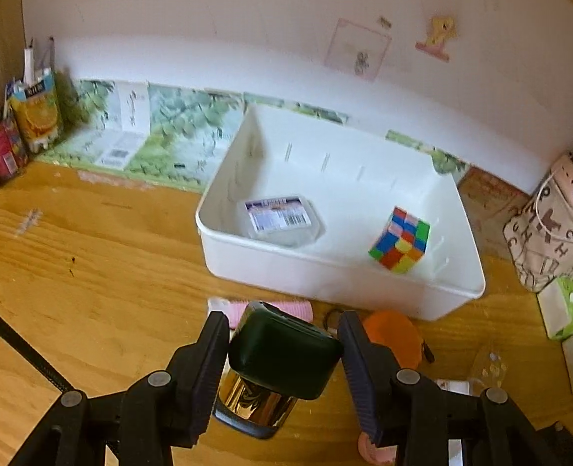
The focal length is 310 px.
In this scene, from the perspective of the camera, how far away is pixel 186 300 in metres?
0.30

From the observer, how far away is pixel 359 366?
0.283 ft

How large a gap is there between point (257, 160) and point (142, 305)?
271 mm

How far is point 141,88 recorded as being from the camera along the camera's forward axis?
0.39 metres

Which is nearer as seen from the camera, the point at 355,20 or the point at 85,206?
the point at 355,20

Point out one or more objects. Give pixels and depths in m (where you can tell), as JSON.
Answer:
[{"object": "wooden table", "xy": [81, 287], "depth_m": 0.274}, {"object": "labelled clear case", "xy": [283, 220]}, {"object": "colour cube", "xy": [400, 239], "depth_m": 0.338}, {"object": "dark green bottle", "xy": [285, 357], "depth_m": 0.098}]

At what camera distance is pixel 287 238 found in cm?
34.1

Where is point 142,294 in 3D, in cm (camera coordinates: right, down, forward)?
(-14.9, 6.4, 28.8)

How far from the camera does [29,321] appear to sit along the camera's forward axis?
231mm

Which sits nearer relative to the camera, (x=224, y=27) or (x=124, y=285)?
(x=124, y=285)

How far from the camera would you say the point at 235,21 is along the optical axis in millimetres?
314

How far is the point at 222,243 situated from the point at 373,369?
0.657 feet

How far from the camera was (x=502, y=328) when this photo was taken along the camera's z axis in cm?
35.2

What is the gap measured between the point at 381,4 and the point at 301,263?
314mm

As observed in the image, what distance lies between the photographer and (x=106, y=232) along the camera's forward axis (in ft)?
1.06

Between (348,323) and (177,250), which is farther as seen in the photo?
(177,250)

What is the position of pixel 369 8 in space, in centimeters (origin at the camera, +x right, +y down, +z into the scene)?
(9.9, -26.6, 28.3)

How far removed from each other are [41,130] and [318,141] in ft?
1.47
